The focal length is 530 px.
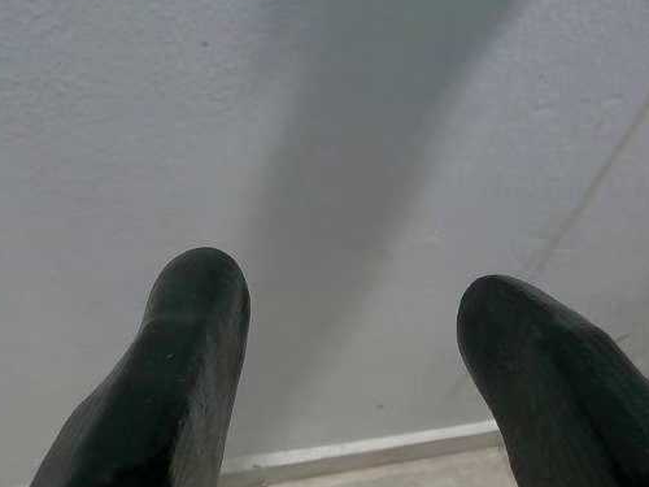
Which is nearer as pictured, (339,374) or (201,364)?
(201,364)

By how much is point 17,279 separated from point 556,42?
13.11 inches

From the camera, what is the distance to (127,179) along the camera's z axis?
27.9 cm

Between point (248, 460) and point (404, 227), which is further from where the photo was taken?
point (248, 460)

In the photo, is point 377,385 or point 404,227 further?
point 377,385

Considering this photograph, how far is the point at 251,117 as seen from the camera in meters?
0.265

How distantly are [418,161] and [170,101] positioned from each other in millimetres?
143

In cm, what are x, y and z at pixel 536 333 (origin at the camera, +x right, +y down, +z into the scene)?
(3.2, 1.3, 7.8)

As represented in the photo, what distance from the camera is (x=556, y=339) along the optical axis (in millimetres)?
74

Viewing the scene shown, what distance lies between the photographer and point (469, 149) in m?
0.313

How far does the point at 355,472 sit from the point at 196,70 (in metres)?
0.666

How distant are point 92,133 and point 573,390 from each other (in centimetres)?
24.7

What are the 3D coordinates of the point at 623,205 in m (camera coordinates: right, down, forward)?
(0.220, -0.028, 0.388)

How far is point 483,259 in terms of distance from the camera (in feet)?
1.327

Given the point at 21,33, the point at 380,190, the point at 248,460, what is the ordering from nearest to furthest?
the point at 21,33 → the point at 380,190 → the point at 248,460

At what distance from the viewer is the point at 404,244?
372mm

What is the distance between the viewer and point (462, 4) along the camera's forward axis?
242 millimetres

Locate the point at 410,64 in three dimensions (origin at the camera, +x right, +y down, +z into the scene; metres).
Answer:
(0.042, -0.087, 0.260)

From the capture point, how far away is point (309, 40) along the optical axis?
240mm

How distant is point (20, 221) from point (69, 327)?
0.106 m

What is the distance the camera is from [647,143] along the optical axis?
0.342 m

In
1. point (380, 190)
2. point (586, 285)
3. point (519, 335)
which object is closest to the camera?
point (519, 335)

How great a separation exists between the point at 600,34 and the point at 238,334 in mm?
266
